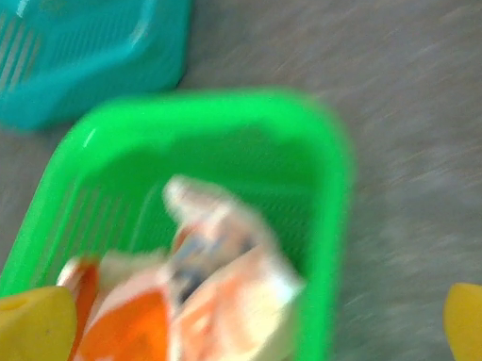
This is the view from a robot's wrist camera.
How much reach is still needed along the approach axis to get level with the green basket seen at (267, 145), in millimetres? Approximately 191 millimetres.
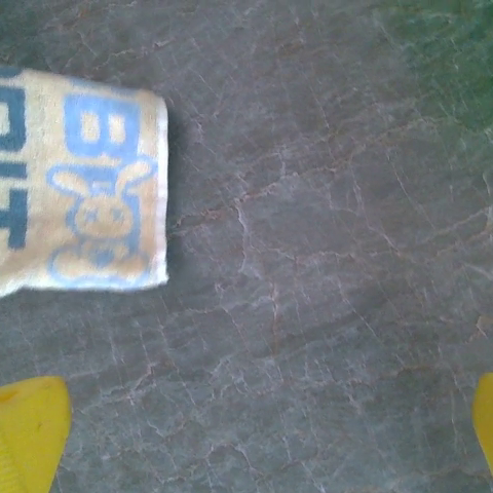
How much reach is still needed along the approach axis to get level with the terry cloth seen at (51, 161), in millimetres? Approximately 156 millimetres.
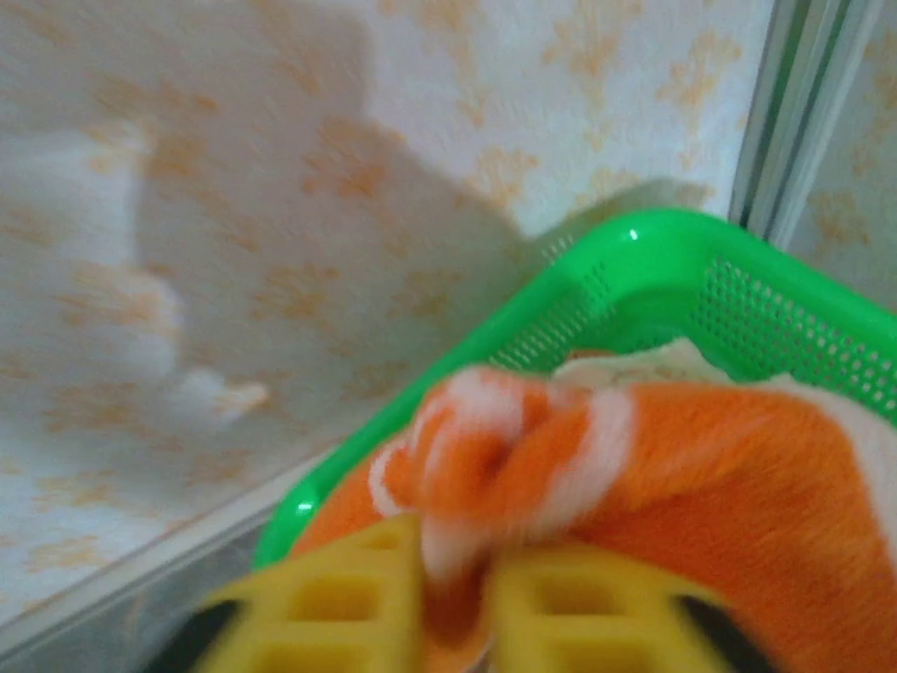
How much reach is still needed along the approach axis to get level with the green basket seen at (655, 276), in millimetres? Approximately 307 millimetres.
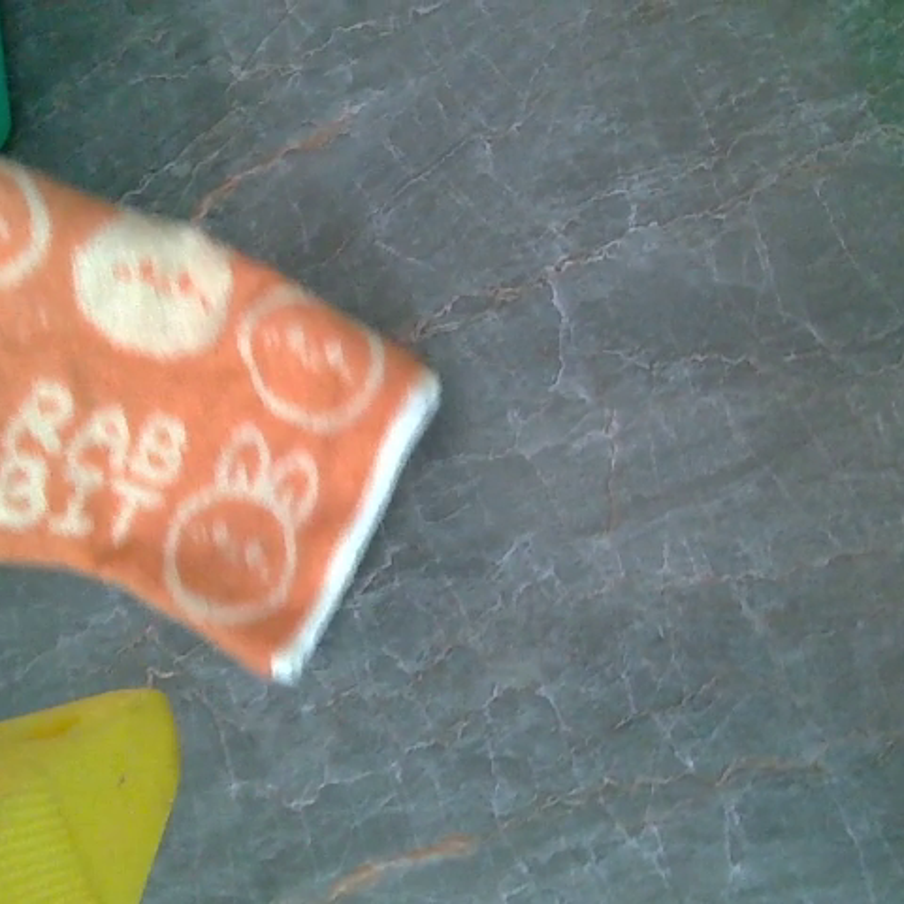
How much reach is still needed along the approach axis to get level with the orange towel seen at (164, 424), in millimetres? Approximately 158 millimetres.
